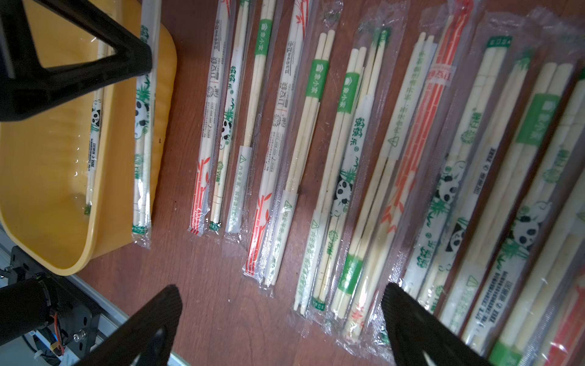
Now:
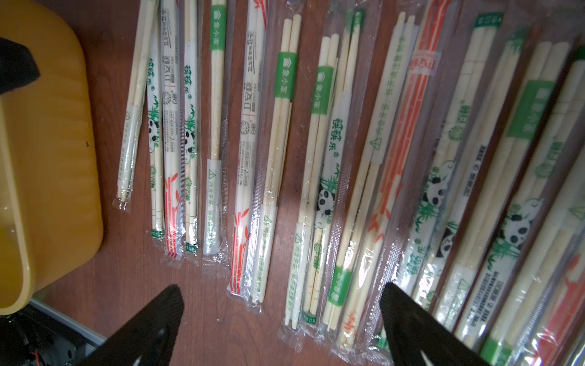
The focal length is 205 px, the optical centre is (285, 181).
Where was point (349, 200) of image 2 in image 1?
[365, 191]
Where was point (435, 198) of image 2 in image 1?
[446, 195]
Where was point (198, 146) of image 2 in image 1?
[233, 134]
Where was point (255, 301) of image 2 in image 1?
[267, 283]
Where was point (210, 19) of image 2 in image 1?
[258, 30]
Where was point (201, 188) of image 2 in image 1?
[231, 172]
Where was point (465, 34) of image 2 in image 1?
[478, 53]
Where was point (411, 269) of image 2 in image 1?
[420, 262]
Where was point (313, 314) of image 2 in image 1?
[322, 300]
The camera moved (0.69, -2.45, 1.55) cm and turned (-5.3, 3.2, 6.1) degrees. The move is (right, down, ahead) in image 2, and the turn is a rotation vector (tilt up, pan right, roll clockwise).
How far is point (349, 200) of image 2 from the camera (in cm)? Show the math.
In image 1: (365, 191)
Lens distortion: small
Without the rotation = (365, 191) rotated by (5.3, -3.2, -6.1) degrees = (352, 164)
Shift in y = 164 - 200 = -36 px
Pixels from centre = 164 - 181 = -17 px
Depth = (focal length * move down - pixels from centre * move ahead) / shift = (205 * (-2.45) - (-17) * 1.55) / (-36) = (-502.25 - (-26.35)) / (-36) = -475.9 / (-36) = 13.2 cm
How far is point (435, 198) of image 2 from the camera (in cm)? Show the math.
In image 1: (446, 195)
Lens distortion: small
Without the rotation = (446, 195) rotated by (5.3, -3.2, -6.1) degrees = (428, 160)
Shift in y = 160 - 198 = -38 px
Pixels from centre = 160 - 181 = -21 px
Depth = (focal length * move down - pixels from centre * move ahead) / shift = (205 * (-2.45) - (-21) * 1.55) / (-38) = (-502.25 - (-32.55)) / (-38) = -469.7 / (-38) = 12.4 cm
